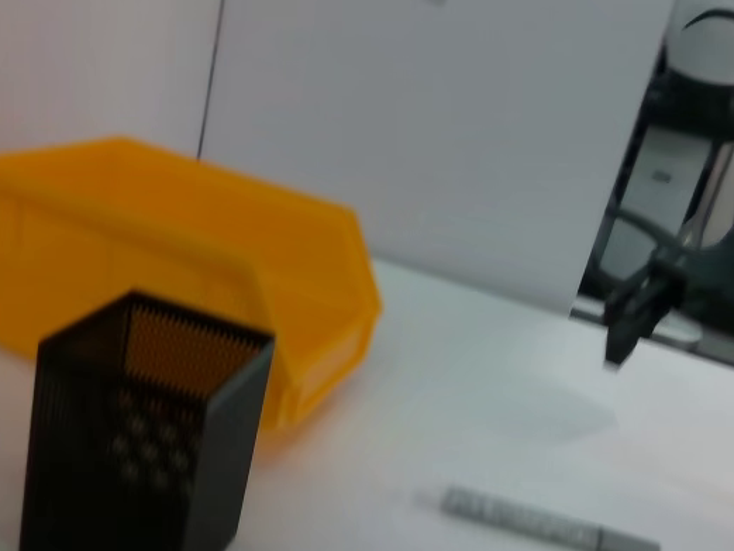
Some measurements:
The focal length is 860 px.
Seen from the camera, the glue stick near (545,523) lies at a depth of 46.1 cm.
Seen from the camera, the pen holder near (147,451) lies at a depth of 32.1 cm.
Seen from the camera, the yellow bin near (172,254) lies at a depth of 44.0 cm.
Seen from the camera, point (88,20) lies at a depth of 64.4 cm.
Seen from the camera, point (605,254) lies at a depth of 262.3 cm.
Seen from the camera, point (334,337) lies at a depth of 48.9 cm.
